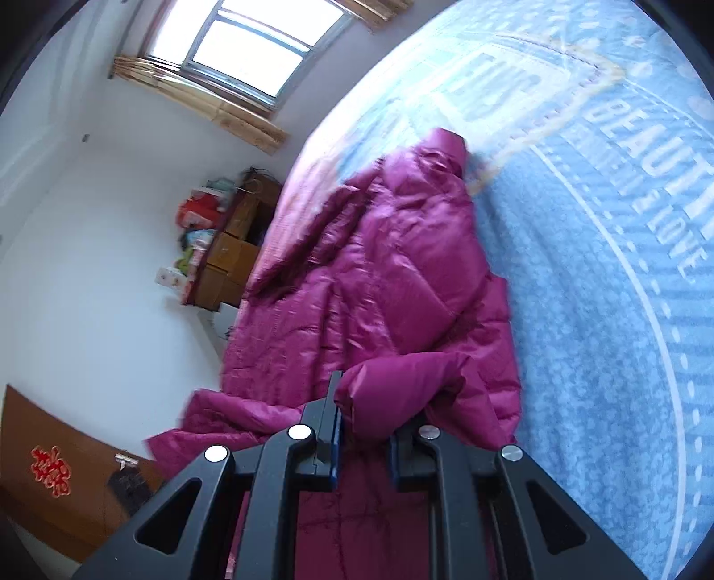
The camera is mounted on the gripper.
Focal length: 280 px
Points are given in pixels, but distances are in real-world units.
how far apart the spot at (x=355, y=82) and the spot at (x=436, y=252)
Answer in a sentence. The segment joining the spot at (x=355, y=82) and the spot at (x=436, y=252) has a length of 186.1 centimeters.
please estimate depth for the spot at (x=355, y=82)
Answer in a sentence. The camera sees the spot at (x=355, y=82) at a depth of 136.1 centimeters.
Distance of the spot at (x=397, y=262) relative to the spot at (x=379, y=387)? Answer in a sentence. The Euclidean distance from the spot at (x=379, y=387) to the spot at (x=397, y=262) measures 11.0 centimeters.
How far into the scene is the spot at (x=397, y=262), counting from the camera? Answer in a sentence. The distance from the camera to the spot at (x=397, y=262) is 17.5 centimeters.
